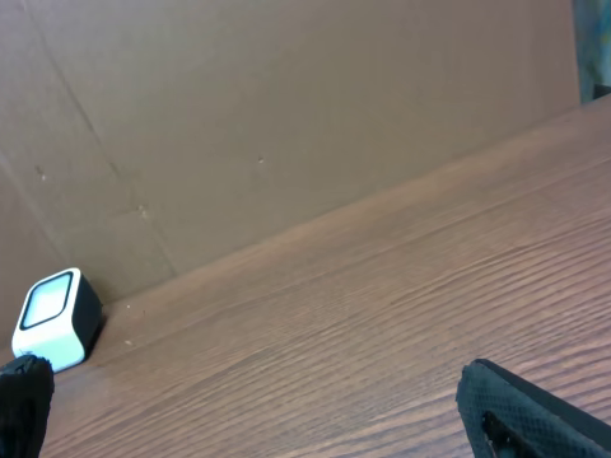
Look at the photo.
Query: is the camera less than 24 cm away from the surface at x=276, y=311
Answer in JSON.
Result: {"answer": false}
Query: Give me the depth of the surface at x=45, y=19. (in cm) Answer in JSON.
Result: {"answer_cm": 48.8}
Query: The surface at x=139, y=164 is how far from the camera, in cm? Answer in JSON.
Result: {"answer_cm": 57.6}
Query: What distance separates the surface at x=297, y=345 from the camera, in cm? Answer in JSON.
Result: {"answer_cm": 40.6}
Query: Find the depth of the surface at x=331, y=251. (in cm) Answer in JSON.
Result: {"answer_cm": 54.2}
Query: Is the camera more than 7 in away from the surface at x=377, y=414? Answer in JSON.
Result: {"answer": true}
